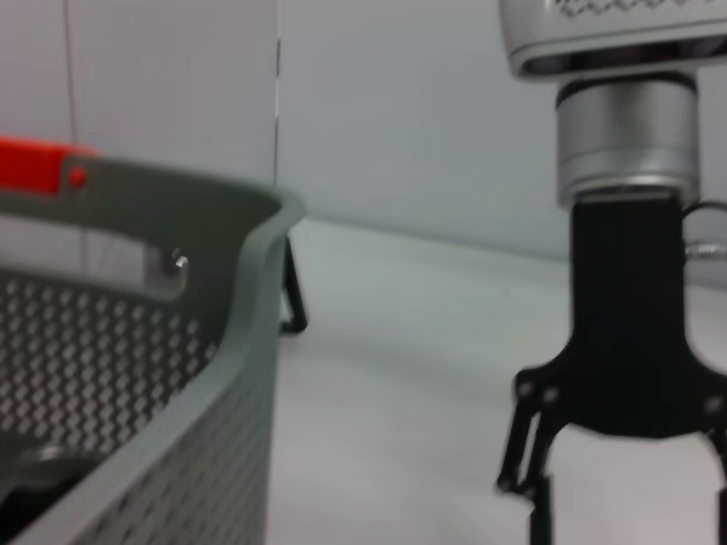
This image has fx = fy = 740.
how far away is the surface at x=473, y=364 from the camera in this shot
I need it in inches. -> 23.2 in or so.
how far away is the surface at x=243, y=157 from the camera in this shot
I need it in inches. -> 36.1 in or so.
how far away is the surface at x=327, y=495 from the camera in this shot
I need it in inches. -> 16.7 in or so.
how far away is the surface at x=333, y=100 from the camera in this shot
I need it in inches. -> 34.5 in or so.
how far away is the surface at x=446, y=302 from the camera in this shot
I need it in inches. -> 27.7 in or so.
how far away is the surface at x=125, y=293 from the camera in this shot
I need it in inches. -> 14.1 in or so.
